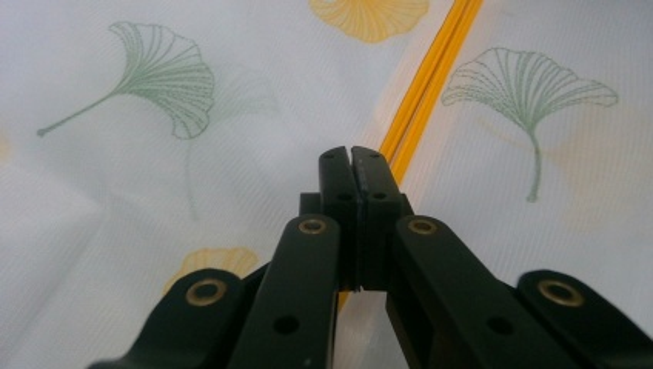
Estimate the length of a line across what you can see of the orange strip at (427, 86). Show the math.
Physical span ≈ 1.2 cm
Endpoints: (413, 80), (440, 92)
Span in pixels = √((440 - 413)² + (92 - 80)²) = 30 px
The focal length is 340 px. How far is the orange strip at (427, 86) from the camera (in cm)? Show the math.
Depth = focal length · physical span / span in pixels = 340 · 1.2 / 30 = 13.6 cm
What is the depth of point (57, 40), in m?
0.126
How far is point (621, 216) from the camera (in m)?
0.124
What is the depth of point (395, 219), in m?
0.074
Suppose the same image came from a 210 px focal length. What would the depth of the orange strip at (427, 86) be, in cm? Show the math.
Depth = focal length · physical span / span in pixels = 210 · 1.2 / 30 = 8.4 cm
